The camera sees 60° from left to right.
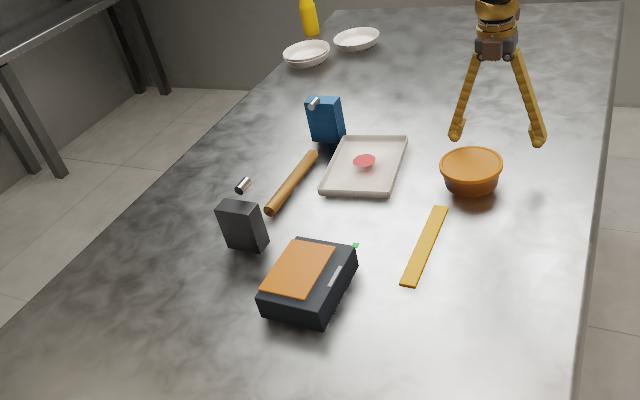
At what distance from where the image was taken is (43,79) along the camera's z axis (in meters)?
3.397

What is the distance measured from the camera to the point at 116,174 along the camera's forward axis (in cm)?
317.9

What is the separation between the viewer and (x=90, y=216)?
9.446 feet

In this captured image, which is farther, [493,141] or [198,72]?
[198,72]

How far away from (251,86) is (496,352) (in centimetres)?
315.1

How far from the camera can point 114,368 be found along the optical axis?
924 millimetres

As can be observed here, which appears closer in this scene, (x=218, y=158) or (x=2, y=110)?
(x=218, y=158)

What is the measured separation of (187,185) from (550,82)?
3.090 feet

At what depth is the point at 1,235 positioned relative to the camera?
2.892 meters

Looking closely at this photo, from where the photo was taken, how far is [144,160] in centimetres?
324.9

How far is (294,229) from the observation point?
3.696 ft

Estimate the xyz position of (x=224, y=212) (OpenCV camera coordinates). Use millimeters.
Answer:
(-180, 24, 1048)

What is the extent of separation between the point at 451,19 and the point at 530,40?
32.5cm

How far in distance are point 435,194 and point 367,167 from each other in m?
0.184

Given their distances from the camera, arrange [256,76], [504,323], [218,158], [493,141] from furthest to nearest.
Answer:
1. [256,76]
2. [218,158]
3. [493,141]
4. [504,323]

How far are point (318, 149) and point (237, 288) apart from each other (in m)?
0.464

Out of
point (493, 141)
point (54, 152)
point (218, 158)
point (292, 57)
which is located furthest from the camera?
point (54, 152)

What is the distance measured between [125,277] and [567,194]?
87.6cm

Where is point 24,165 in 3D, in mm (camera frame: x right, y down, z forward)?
(-1779, -208, 3341)

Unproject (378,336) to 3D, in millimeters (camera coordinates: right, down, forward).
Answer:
(92, 215, 876)

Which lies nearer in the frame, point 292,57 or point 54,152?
point 292,57

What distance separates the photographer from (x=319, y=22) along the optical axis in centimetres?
320.3

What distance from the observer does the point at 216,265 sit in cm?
108.3
